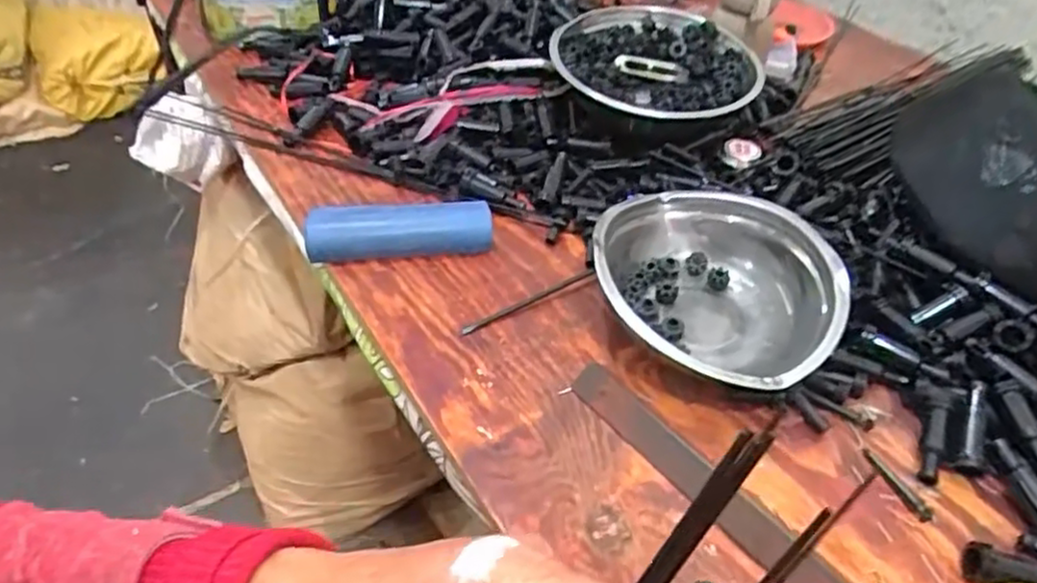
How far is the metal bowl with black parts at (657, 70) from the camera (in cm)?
78.7
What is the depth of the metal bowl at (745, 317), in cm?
56.0
